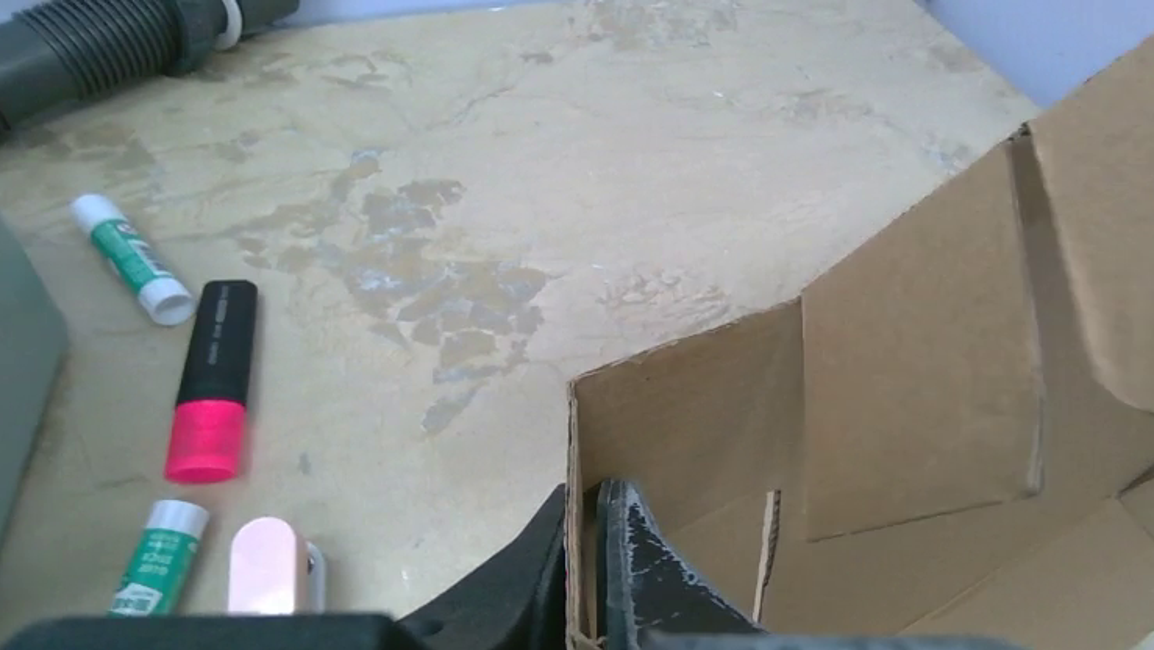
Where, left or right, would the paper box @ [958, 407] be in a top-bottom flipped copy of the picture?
right

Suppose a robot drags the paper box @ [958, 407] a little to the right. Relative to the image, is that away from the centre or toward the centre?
away from the centre

